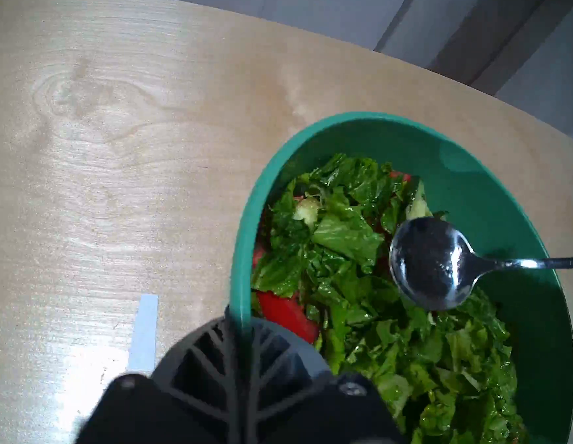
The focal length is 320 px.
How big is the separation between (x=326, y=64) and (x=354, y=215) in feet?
0.868

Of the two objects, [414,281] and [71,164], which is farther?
[71,164]

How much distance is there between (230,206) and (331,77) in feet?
0.707

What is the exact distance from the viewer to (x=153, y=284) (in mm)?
186

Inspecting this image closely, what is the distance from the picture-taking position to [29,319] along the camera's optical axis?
5.91 inches

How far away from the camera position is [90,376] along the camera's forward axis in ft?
0.494

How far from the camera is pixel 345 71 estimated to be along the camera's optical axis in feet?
1.221

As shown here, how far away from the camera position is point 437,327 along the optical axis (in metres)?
0.173

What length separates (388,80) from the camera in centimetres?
39.7

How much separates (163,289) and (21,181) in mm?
123

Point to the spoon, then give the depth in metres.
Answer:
(432, 262), 0.176 metres

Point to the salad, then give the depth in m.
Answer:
(380, 316), 0.164 m

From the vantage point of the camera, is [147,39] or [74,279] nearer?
[74,279]

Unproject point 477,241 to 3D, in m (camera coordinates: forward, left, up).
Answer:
(0.232, -0.139, -0.014)

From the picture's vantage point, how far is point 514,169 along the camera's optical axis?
1.356ft

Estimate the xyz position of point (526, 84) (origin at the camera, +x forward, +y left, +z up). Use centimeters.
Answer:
(151.4, -123.4, 69.6)

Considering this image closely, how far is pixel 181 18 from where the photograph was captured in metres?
0.317

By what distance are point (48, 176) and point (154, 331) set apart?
0.419 ft

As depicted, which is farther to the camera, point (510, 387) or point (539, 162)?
point (539, 162)
